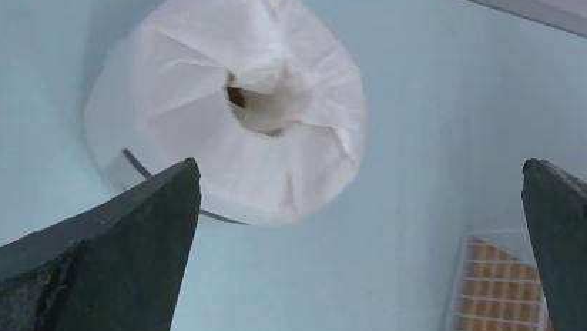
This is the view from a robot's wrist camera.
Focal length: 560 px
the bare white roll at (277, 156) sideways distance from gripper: left 0.034 m
